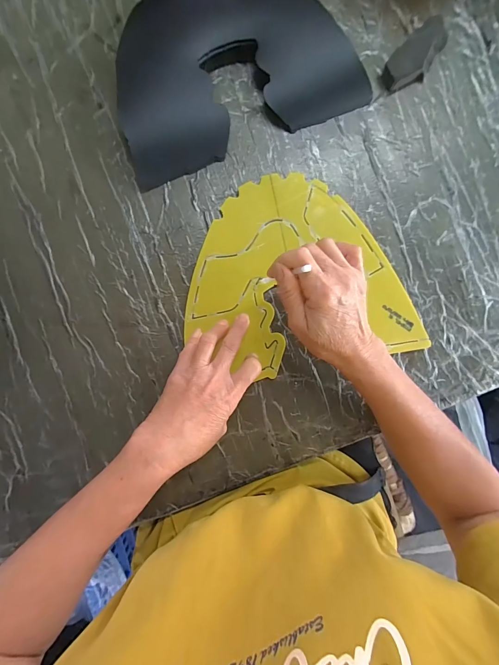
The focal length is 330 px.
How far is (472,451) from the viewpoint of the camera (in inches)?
11.99

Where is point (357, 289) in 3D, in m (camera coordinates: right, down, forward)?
(0.095, -0.037, 0.287)

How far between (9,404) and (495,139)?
0.620 metres

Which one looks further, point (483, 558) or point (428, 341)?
point (428, 341)

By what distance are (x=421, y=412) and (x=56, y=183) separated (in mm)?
444

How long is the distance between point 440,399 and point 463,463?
0.092 metres

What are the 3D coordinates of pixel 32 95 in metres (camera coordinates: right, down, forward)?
(-0.235, -0.256, 0.356)

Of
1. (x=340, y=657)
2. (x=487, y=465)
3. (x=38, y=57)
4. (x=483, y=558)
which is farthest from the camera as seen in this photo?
(x=38, y=57)

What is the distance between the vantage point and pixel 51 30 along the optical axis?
13.98 inches

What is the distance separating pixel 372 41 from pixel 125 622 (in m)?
0.578

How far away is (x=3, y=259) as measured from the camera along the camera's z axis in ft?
1.183

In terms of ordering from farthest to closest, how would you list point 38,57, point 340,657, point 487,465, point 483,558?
point 38,57, point 487,465, point 483,558, point 340,657

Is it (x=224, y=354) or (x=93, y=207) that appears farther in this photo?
(x=93, y=207)

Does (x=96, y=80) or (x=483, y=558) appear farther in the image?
(x=96, y=80)

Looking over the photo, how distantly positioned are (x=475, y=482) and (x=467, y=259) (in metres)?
0.238

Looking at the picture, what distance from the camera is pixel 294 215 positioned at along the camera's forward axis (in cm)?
36.5

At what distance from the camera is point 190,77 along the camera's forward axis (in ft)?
1.141

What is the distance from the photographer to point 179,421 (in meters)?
0.290

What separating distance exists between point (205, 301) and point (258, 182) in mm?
145

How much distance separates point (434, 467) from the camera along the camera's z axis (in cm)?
29.9

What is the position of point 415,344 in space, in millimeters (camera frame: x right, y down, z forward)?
(187, 13, 371)

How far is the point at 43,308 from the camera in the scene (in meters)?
0.362

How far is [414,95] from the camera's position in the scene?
1.231 feet
